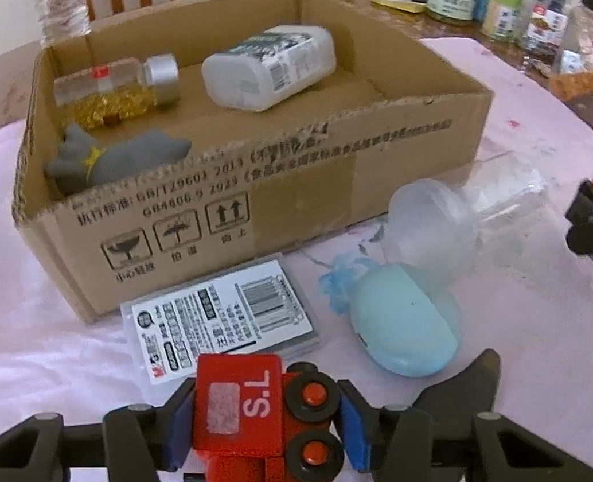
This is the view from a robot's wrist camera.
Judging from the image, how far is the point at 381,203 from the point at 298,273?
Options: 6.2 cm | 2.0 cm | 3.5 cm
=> 6.2 cm
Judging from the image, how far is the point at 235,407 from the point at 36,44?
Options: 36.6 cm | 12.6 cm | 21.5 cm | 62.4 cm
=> 62.4 cm
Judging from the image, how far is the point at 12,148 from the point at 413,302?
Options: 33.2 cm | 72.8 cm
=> 33.2 cm
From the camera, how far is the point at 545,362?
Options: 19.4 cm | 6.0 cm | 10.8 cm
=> 19.4 cm
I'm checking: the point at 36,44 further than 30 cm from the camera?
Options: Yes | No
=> Yes
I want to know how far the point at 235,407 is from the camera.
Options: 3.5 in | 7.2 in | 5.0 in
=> 5.0 in
